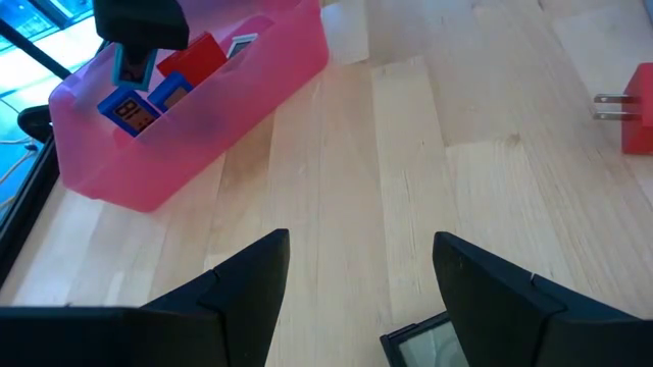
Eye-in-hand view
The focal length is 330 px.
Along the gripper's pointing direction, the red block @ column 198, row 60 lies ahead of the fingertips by 25.1cm.
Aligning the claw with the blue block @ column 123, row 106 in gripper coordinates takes 20.4cm left and 2.1cm up.
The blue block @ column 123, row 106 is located 29.8cm from the end effector's fingertips.
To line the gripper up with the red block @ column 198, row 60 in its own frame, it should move 14.1cm left and 6.2cm up.
